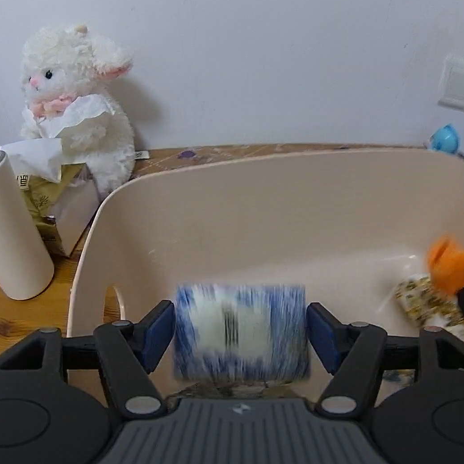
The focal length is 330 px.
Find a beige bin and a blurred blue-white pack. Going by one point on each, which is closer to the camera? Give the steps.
Beige bin: at (223, 169), depth ≈ 23.0 cm
Blurred blue-white pack: at (240, 331), depth ≈ 13.1 cm
Depths: 13.1 < 23.0
Closer to the camera: blurred blue-white pack
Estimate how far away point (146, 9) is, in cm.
37.1
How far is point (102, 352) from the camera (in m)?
0.081
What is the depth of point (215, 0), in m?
0.373
